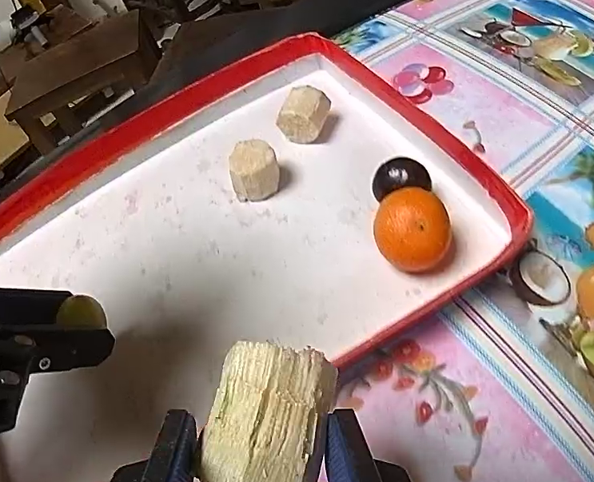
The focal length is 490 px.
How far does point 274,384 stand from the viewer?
11.9cm

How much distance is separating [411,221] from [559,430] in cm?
11.2

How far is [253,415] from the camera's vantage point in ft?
0.370

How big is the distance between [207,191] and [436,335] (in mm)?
154

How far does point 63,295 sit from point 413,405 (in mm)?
164

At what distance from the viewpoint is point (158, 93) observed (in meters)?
0.362

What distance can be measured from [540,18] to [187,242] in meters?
0.332

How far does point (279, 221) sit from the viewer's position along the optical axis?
0.263 metres

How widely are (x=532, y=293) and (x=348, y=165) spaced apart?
0.401 ft

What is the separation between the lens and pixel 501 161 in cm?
26.5

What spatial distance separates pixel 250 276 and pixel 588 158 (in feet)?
0.690

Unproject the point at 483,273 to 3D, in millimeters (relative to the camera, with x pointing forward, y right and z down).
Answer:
(196, 78, 12)

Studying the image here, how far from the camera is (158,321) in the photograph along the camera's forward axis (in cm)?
24.1

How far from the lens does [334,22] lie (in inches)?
14.75

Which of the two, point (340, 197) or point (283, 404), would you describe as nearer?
point (283, 404)

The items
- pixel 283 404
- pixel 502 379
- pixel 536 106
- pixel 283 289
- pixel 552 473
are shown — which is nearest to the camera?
pixel 283 404

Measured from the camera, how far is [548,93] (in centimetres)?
29.0

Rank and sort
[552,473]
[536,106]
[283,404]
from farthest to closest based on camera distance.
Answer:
[536,106]
[552,473]
[283,404]

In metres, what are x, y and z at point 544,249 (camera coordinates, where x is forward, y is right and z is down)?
(0.229, 0.126, 0.002)

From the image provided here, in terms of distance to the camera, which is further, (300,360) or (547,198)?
(547,198)

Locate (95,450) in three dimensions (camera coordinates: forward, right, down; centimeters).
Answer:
(20.7, -9.6, 9.9)

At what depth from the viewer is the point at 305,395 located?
11.9cm

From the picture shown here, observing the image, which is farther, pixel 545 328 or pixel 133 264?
pixel 133 264
